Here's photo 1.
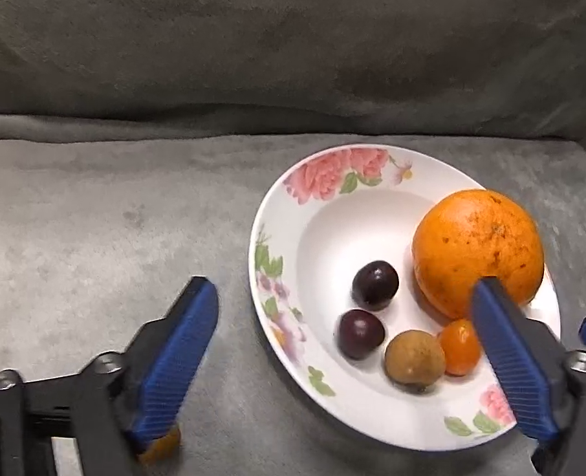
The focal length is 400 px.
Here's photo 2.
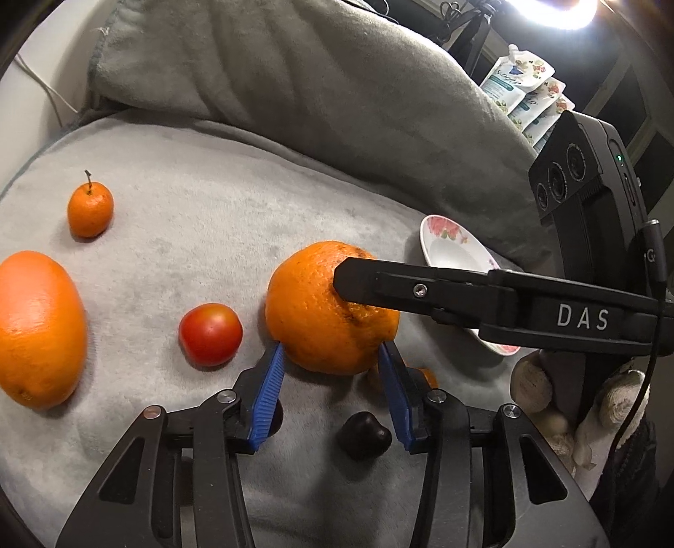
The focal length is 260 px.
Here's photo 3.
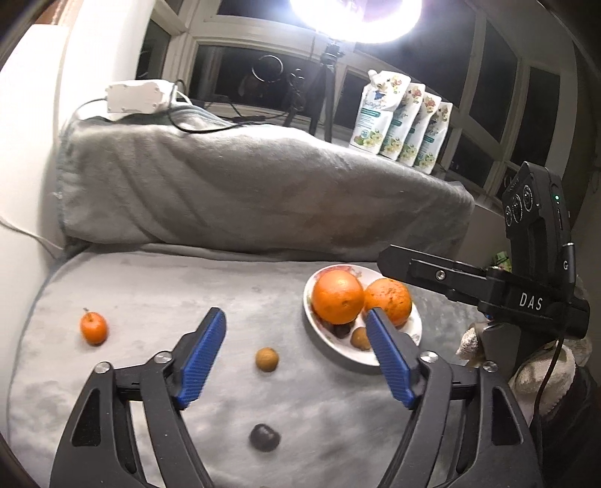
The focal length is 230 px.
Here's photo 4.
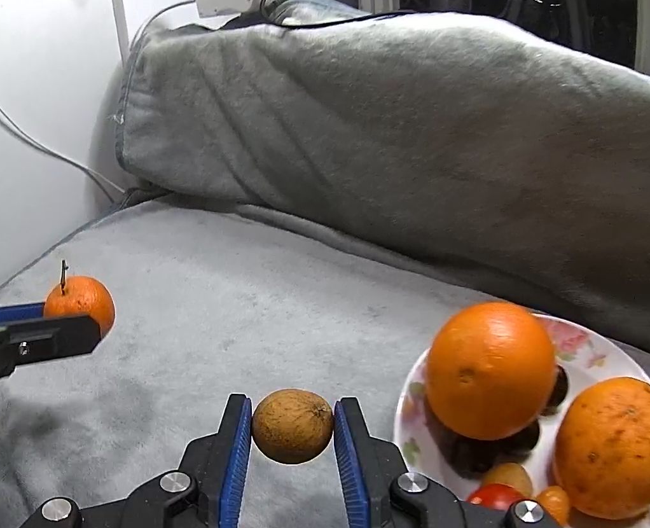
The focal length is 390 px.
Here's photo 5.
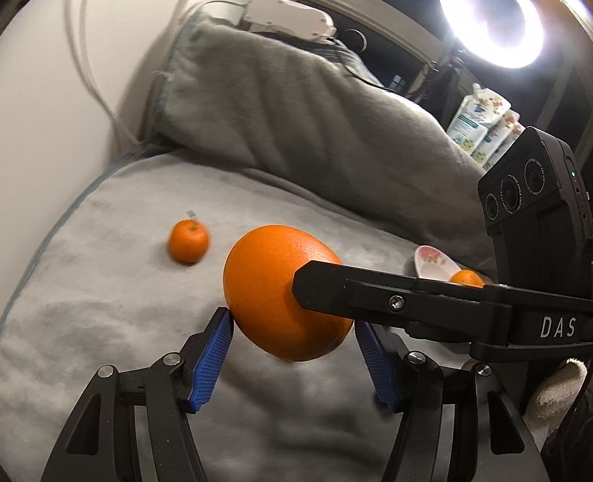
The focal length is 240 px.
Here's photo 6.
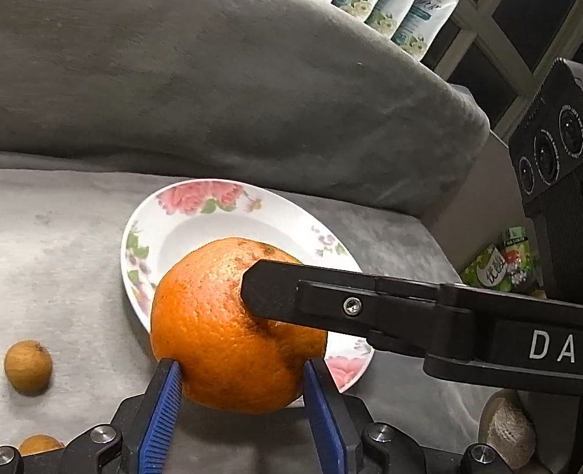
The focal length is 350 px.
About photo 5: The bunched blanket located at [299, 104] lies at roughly 0.269 meters from the camera.
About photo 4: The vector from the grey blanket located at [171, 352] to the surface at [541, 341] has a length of 0.225 meters.
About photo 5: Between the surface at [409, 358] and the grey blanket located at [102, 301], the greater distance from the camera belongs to the grey blanket located at [102, 301].
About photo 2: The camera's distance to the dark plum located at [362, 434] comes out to 0.114 meters.
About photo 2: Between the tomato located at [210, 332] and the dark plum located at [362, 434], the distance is 0.089 meters.
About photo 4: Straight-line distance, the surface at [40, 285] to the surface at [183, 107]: 0.239 meters.
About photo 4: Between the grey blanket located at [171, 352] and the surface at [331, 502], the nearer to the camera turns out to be the surface at [331, 502].
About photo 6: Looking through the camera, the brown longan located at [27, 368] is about 0.116 meters away.
